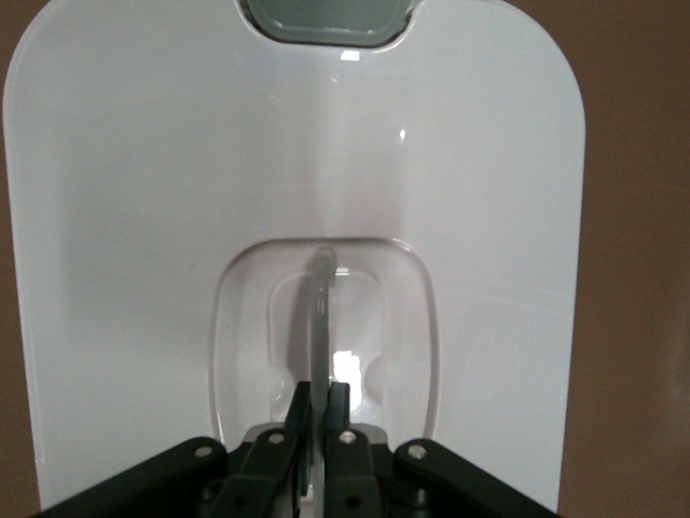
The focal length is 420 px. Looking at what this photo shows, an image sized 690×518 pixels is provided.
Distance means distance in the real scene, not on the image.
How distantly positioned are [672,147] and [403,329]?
409 mm

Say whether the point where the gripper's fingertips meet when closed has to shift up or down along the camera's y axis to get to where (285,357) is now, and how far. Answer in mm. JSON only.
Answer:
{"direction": "up", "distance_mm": 21}

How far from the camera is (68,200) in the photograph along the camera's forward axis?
0.533ft

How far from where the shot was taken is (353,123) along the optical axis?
0.171m

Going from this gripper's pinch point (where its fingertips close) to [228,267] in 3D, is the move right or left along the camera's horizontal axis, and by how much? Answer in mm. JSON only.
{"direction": "left", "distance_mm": 41}

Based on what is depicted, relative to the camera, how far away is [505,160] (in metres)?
0.182

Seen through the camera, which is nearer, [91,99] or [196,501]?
[196,501]

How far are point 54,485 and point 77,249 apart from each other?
0.099 m

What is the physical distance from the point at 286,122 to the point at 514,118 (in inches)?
3.82

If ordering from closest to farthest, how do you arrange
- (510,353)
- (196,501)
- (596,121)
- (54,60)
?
(196,501)
(54,60)
(510,353)
(596,121)

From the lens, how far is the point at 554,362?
0.641 ft

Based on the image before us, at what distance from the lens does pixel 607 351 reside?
1.480ft

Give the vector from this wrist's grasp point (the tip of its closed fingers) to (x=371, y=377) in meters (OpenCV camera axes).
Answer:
(0.021, -0.011, 0.024)

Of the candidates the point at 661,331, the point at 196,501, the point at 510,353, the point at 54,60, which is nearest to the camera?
the point at 196,501

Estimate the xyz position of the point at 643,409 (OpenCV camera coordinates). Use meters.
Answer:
(0.335, 0.166, 0.471)

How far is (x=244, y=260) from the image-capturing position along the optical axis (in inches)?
6.97

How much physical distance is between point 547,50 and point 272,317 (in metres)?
0.161

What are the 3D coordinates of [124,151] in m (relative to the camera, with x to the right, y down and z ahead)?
(-0.088, -0.044, 0.163)

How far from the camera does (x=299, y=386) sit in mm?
157

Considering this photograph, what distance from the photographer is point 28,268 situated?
163 mm

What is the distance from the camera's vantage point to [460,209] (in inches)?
7.27

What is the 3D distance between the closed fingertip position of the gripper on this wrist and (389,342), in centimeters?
4.6

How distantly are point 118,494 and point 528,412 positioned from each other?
0.173 metres

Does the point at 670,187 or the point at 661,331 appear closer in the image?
the point at 670,187

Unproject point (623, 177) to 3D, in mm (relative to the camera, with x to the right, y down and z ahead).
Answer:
(278, -87, 419)

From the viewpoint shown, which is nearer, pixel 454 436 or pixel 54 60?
pixel 54 60

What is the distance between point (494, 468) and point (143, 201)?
197mm
